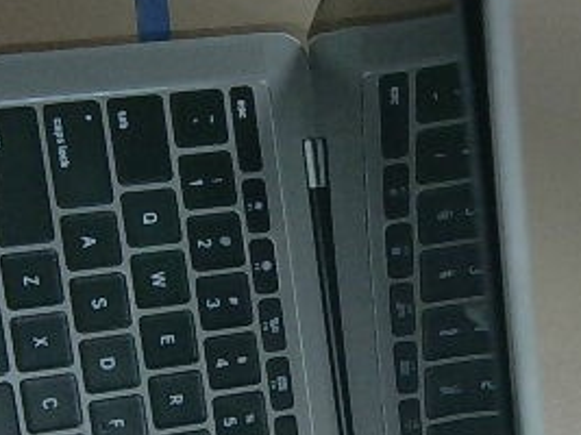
[request] Is it point (484, 155) or point (7, 55) that's closer to the camera?
[A] point (484, 155)
[B] point (7, 55)
[reply] [A]
[request] Give the depth of point (281, 401) relative to the camera.
[A] 139 cm
[B] 67 cm
[C] 32 cm
[reply] [C]
[request] what's the real distance point (558, 433) to point (281, 401)
[A] 10 cm
[B] 17 cm
[reply] [A]
[request] i need the depth for point (231, 244)
[A] 17 cm
[B] 32 cm
[C] 60 cm
[reply] [B]
[request] What distance separates point (329, 148) from the camera?
[A] 52 cm
[B] 32 cm
[reply] [B]
[request] Along the viewing direction, how far away is point (53, 88)?
[A] 32 cm
[B] 45 cm
[reply] [A]
[request] What's the distance from my viewpoint to point (558, 433)?
[A] 65 cm
[B] 233 cm
[C] 34 cm
[D] 123 cm
[reply] [C]
